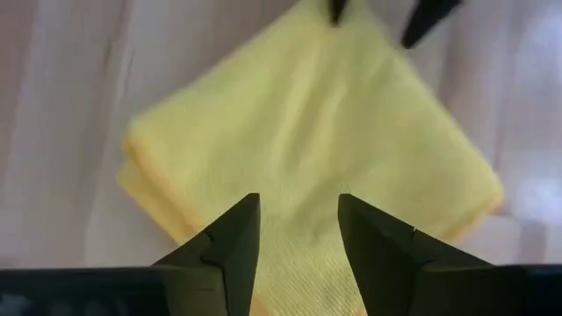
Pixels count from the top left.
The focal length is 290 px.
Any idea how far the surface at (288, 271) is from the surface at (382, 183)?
6.8 cm
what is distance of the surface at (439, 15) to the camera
13.5 cm
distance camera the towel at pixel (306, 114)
15.4 cm
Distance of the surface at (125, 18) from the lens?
15.0 cm
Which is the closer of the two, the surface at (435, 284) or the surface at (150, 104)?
the surface at (435, 284)
